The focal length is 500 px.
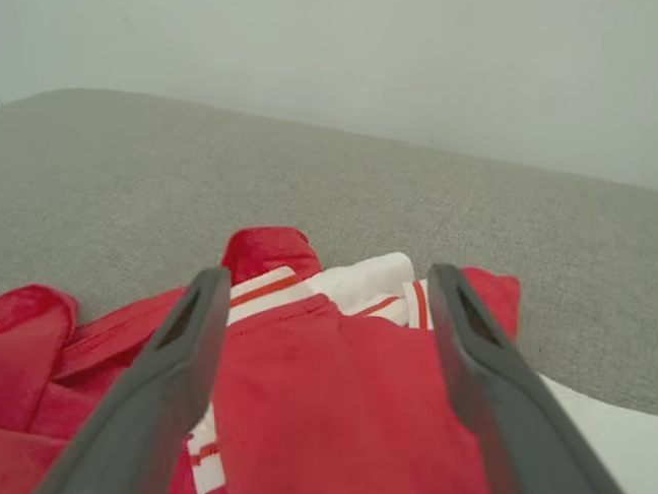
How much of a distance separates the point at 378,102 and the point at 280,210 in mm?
300

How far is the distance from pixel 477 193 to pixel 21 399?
0.287m

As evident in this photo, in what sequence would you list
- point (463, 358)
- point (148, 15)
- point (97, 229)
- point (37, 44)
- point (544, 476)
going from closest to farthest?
point (544, 476), point (463, 358), point (97, 229), point (148, 15), point (37, 44)

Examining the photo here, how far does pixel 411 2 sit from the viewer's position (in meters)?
0.516

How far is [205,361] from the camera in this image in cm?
9.4

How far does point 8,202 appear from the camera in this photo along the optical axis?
1.318ft

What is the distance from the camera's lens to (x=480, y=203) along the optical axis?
333mm

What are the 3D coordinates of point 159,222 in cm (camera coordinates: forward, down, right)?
(34.9, -1.7, -11.7)

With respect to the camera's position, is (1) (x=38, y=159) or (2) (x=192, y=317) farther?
(1) (x=38, y=159)

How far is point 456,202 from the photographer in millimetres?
337

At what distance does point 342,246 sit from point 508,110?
317mm

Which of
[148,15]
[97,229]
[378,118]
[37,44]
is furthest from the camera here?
[37,44]

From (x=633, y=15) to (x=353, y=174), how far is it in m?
0.289

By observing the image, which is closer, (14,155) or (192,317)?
(192,317)

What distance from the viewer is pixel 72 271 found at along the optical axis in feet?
1.032

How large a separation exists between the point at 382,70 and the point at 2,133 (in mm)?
417

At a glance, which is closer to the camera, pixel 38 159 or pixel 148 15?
pixel 38 159

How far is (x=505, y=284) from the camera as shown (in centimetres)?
24.1

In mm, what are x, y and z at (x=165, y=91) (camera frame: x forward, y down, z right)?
(749, -228, -242)

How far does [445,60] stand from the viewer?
1.730ft

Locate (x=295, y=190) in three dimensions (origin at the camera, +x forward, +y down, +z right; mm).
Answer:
(364, -41, -24)

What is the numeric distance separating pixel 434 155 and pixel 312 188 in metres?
0.107

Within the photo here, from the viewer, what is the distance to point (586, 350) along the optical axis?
0.226 metres
